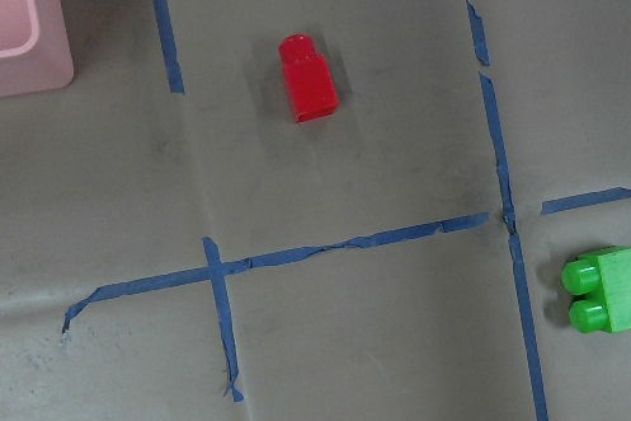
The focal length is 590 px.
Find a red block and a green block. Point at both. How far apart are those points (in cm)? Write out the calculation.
Red block: pixel (309, 78), depth ≈ 42.1 cm
Green block: pixel (611, 294), depth ≈ 45.8 cm
Gap across the image ≈ 28.0 cm
Depth gap = 45.8 - 42.1 = 3.7 cm
Distance = √(gap across the image² + depth gap²) = √(28.0² + 3.7²) = 28.2 cm
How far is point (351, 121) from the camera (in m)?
0.459
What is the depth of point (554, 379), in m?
0.494
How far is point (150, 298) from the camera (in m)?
0.445
